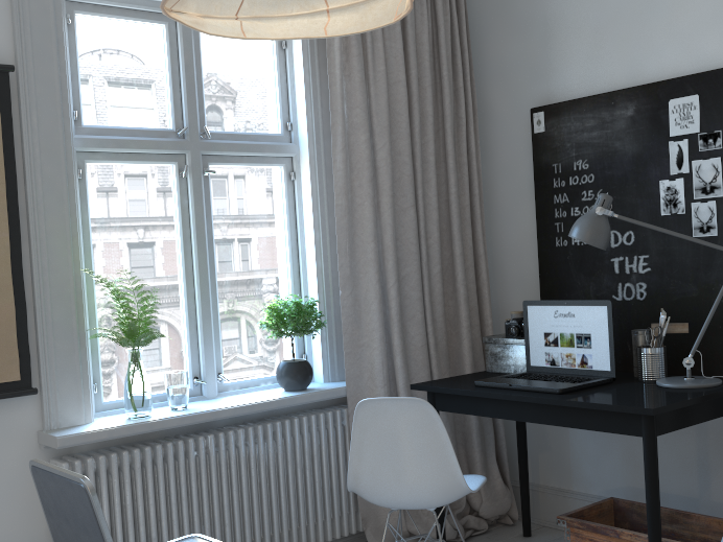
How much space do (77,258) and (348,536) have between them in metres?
1.71

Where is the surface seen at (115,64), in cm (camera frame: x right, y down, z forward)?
(-95, -80, 364)

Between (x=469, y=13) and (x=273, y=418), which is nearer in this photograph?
(x=273, y=418)

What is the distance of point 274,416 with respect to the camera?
3.89 m

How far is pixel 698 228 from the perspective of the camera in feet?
11.5

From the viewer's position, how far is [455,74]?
430 centimetres

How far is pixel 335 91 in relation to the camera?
3856 millimetres

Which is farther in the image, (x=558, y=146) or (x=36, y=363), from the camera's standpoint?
(x=558, y=146)

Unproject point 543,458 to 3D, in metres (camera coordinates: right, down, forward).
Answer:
(0.85, 0.87, 4.26)

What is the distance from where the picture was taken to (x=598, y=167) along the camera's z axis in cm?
386

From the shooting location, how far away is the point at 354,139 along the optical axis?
392 centimetres

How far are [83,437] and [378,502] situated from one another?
1037 mm

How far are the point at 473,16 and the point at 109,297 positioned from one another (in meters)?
2.18

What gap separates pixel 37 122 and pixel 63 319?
0.70 m

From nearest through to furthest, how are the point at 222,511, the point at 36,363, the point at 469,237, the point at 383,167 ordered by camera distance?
the point at 36,363
the point at 222,511
the point at 383,167
the point at 469,237

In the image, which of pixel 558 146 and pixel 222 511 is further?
pixel 558 146

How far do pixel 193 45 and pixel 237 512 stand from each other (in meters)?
1.87

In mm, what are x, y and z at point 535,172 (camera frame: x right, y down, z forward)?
(779, -440, 4131)

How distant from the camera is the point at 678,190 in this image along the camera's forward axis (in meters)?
3.56

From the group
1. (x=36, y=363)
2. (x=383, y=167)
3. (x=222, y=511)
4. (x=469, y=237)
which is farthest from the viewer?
(x=469, y=237)

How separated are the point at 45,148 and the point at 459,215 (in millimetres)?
1792

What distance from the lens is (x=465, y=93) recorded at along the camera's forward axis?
4.32 m

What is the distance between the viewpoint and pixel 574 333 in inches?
142
